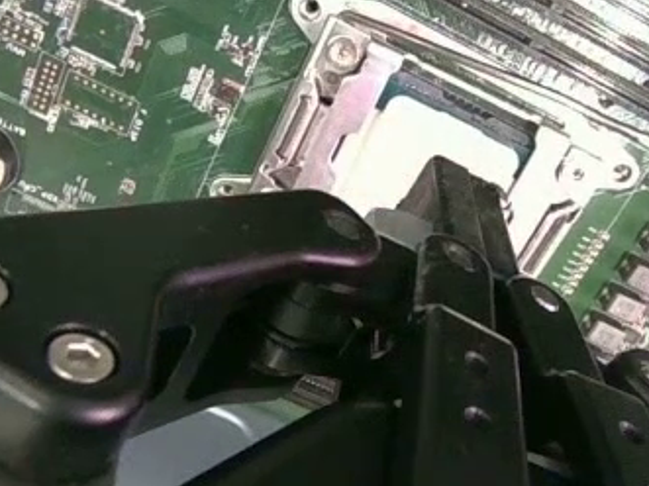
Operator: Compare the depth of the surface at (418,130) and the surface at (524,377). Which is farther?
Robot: the surface at (418,130)
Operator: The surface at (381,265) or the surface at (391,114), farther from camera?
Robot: the surface at (391,114)
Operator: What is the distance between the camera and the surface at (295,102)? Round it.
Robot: 8 inches
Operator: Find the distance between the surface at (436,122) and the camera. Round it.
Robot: 8 inches
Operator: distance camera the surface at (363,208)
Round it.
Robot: 8 inches
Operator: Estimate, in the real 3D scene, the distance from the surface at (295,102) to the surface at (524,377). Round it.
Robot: 5 inches
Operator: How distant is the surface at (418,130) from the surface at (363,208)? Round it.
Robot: 1 inch
